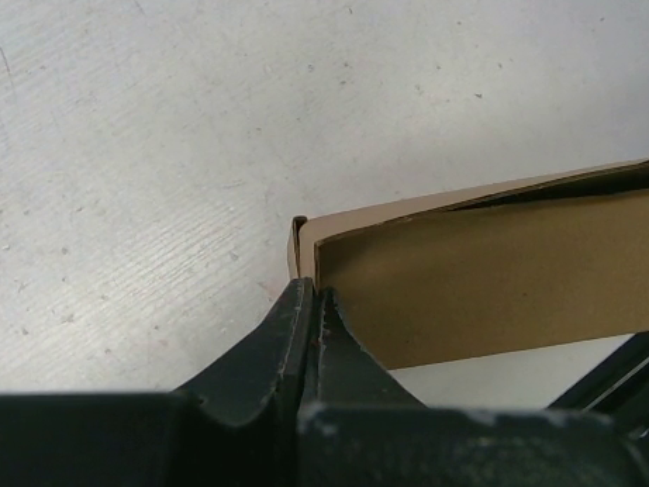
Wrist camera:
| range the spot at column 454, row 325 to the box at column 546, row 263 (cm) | 3.5 |
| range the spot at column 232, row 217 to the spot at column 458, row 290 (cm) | 12.9 |
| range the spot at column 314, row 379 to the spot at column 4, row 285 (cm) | 21.9 |
